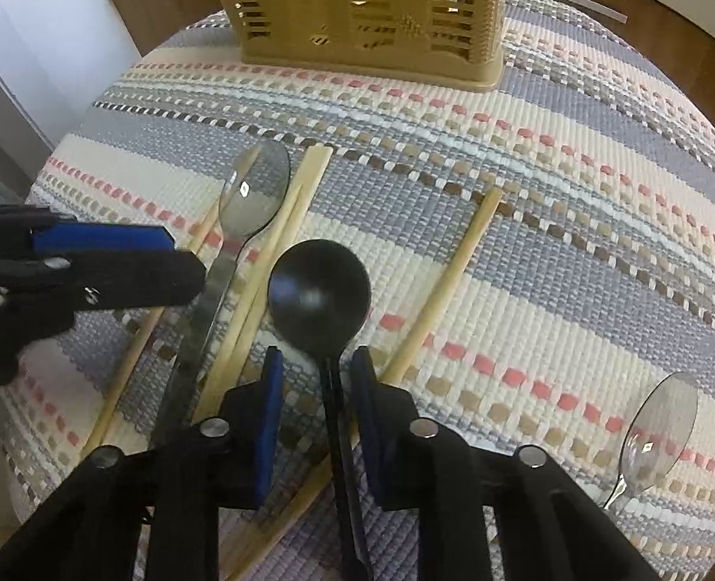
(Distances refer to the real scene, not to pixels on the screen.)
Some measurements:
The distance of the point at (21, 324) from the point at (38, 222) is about 2.6 inches.
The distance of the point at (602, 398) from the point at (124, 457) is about 6.3 inches.
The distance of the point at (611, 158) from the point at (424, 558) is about 8.3 inches.
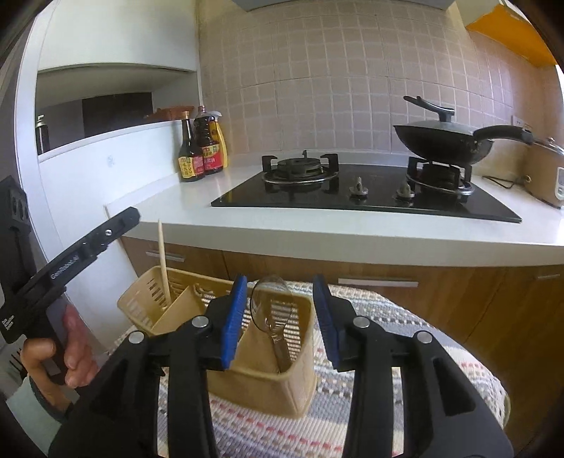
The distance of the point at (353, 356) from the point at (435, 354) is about 1.2 inches.
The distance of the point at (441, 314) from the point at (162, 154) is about 38.2 inches.
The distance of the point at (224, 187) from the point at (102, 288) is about 19.6 inches.
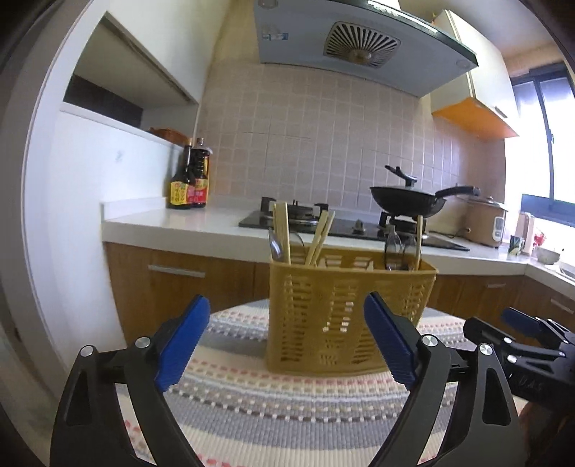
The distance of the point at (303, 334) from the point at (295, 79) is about 43.7 inches.
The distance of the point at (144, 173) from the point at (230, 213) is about 12.9 inches.
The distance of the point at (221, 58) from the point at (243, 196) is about 30.6 inches.
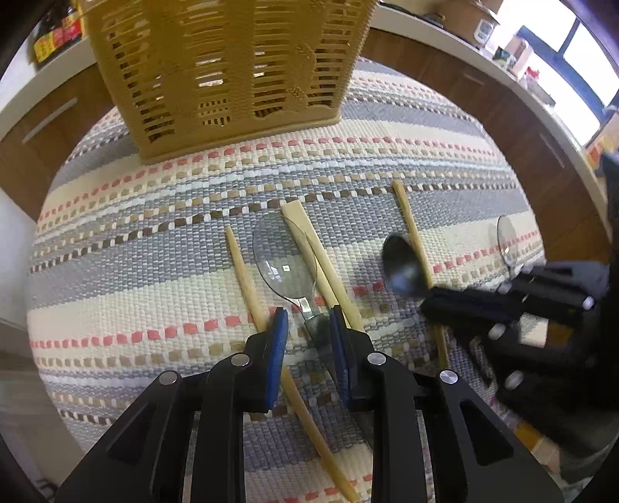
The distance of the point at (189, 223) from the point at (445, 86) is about 27.8 inches.
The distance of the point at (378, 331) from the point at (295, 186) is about 4.4 inches.
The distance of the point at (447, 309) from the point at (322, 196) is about 4.3 inches.
